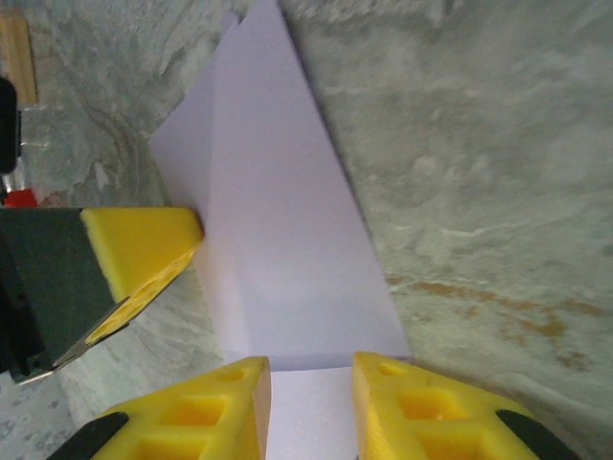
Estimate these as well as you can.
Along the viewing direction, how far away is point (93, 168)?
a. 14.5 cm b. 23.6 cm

b

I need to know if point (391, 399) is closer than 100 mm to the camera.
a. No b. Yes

b

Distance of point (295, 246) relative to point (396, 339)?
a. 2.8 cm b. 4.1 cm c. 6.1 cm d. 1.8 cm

b

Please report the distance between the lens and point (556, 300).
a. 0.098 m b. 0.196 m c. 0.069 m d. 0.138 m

c

